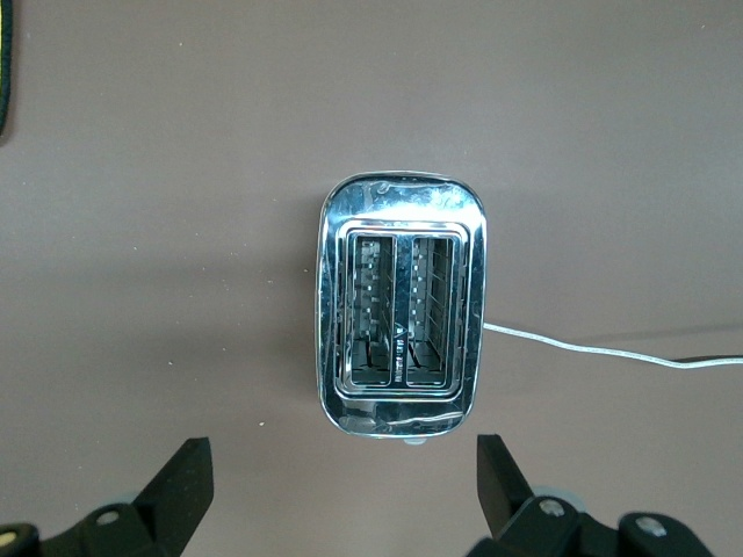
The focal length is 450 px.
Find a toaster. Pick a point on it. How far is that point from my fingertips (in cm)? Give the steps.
Where the fingertips would meet: at (344, 443), depth ≈ 16.4 cm
Toaster: at (401, 313), depth ≈ 42.3 cm
Forward = object depth - fingertip depth = 42.3 - 16.4 = 25.9 cm
Right of the fingertips ≈ 3.6 cm
Down from the fingertips ≈ -2.8 cm
Distance = √(forward² + right² + down²) = √(25.9² + 3.6² + (-2.8)²) = 26.3 cm
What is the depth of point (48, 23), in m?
0.529
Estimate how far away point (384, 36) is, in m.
0.545
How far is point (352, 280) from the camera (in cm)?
40.4
